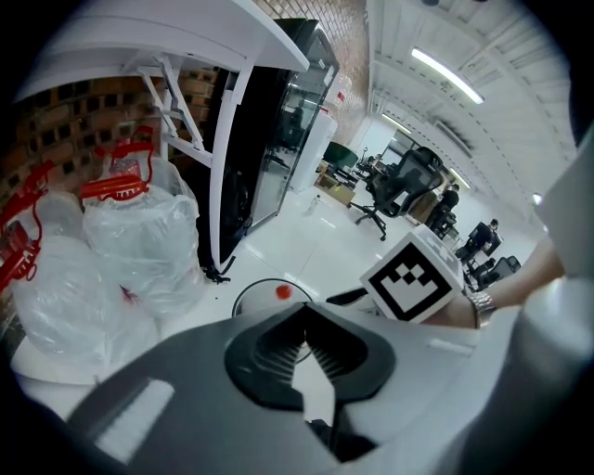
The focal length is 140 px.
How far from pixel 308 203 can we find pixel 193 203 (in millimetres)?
1260

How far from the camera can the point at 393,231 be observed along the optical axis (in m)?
2.087

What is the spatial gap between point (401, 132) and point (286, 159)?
19.084 ft

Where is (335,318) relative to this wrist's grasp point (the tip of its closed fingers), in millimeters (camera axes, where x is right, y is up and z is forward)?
(13, 4, -35)

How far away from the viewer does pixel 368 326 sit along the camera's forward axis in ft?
0.207

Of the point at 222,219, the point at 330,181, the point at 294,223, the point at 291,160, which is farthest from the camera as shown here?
the point at 330,181

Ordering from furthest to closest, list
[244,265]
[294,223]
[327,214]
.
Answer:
1. [327,214]
2. [294,223]
3. [244,265]

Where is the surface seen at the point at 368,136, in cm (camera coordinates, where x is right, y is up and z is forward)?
(245.0, 354.6, 413.7)

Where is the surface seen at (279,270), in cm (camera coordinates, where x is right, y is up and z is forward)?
(-11.2, -19.0, 73.5)

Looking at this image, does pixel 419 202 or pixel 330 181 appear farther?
pixel 419 202

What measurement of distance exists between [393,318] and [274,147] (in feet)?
2.121

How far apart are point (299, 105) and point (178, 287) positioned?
2.524ft

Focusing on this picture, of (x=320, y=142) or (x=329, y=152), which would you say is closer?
(x=320, y=142)

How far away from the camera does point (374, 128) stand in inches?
155.10

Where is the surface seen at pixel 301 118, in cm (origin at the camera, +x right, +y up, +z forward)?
(0.2, 54.5, 54.0)

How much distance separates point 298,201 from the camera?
4.560ft

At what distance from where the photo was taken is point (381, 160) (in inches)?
173.30

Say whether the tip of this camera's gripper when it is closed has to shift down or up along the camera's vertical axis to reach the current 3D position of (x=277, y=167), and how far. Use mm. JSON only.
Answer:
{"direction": "up", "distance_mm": 397}

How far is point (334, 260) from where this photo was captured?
977mm

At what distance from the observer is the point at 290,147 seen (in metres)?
0.640

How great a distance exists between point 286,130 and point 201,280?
0.693m

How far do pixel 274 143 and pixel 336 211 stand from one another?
1.231 meters

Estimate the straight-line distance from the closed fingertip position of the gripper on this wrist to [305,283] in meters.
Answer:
0.666

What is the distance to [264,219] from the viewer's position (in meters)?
0.901

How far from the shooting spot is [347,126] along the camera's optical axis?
2973 mm

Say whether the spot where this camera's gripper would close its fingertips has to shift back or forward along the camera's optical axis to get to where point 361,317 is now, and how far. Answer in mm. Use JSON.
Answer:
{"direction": "back", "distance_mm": 36}

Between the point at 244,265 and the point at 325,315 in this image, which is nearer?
the point at 325,315
